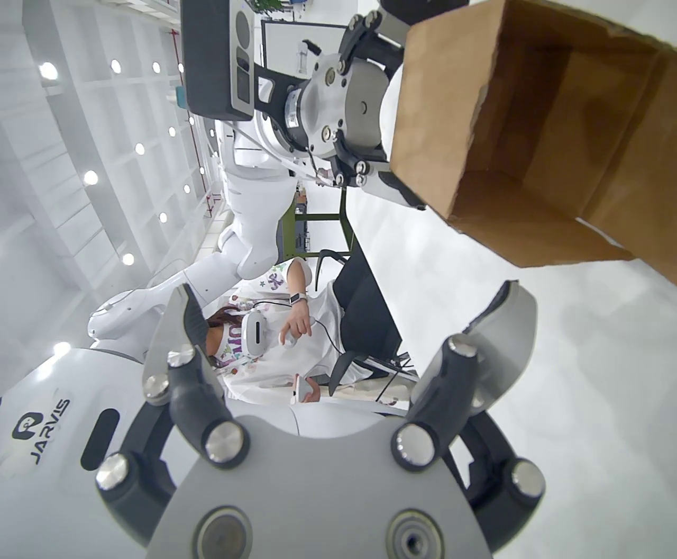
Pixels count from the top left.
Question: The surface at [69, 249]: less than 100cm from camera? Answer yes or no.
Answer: No

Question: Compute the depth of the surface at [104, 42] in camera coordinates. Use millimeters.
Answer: 3634mm

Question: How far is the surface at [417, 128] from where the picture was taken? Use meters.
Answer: 0.127m

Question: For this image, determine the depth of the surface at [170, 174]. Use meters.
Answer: 5.454m

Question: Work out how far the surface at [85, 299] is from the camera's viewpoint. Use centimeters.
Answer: 388.4cm

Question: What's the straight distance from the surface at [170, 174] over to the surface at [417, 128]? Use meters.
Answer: 6.757m

